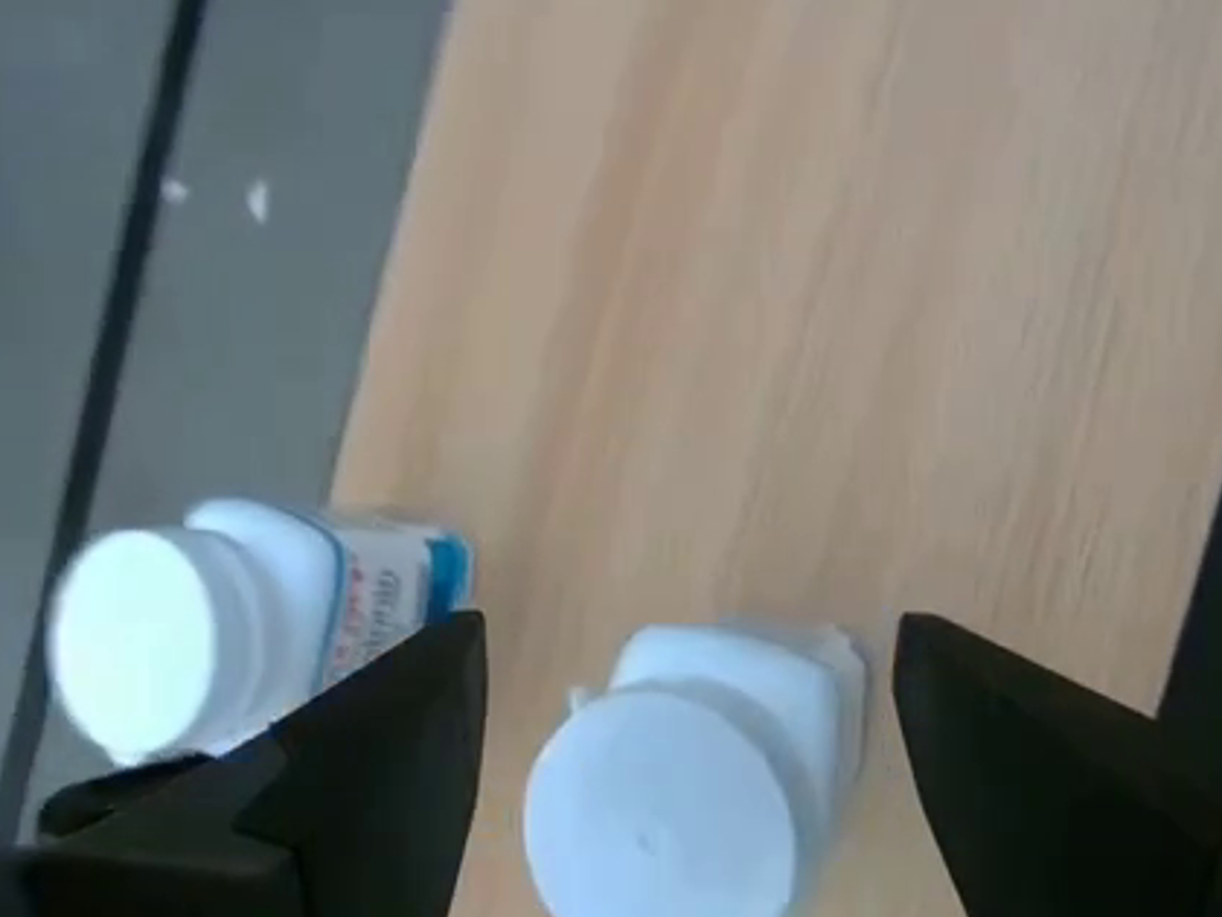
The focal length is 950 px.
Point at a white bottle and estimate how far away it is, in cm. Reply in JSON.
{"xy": [225, 612], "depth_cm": 16.0}
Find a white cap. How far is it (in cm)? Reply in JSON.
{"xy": [656, 804], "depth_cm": 12.7}
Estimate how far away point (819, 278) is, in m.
0.20
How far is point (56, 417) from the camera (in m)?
1.56
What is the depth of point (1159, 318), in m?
0.18
